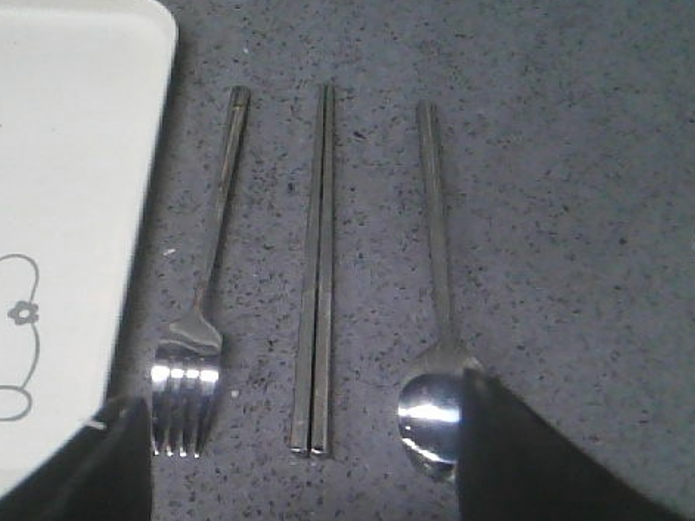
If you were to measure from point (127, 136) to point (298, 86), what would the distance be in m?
0.089

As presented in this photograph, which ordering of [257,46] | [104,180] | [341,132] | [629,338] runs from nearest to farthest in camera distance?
[629,338]
[104,180]
[341,132]
[257,46]

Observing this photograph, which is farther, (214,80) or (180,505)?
(214,80)

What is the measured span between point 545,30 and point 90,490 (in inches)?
14.65

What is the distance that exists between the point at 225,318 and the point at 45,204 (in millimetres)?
99

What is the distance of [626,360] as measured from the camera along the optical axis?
0.960ft

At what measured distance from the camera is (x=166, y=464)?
10.11 inches

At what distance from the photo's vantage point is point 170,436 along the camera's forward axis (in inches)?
10.31

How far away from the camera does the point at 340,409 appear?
0.895 ft

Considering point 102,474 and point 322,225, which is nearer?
point 102,474

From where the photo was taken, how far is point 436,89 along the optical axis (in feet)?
1.208

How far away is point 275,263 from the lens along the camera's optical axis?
0.305m

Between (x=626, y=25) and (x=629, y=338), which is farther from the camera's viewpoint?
(x=626, y=25)

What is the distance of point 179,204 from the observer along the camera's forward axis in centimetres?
31.9

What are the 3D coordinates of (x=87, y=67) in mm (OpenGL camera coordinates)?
(-131, 98, -359)

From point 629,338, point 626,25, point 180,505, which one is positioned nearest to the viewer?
point 180,505

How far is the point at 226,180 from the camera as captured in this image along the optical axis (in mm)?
322

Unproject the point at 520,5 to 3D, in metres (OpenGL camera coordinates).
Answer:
(0.094, 0.140, -0.408)

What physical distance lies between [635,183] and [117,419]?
0.975 feet

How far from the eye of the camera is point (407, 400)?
277 mm

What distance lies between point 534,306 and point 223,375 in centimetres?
12.9

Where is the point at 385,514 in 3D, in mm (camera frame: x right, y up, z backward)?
(13, -87, -254)

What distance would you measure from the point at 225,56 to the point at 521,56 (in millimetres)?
154
